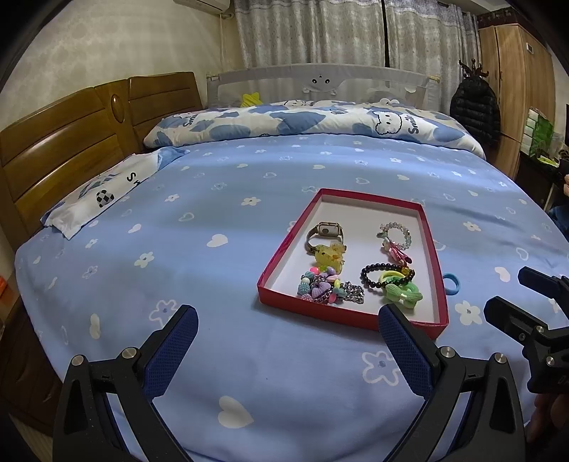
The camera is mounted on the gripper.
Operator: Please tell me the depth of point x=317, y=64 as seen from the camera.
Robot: 1.229m
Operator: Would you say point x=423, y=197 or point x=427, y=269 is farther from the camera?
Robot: Point x=423, y=197
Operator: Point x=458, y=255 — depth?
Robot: 0.289m
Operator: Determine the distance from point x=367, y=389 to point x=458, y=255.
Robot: 0.279m
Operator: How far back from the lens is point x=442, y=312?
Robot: 0.193m
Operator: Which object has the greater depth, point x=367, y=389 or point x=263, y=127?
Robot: Point x=263, y=127
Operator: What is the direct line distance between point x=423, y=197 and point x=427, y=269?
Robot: 0.268m
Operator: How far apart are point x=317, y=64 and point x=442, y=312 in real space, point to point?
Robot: 1.759m
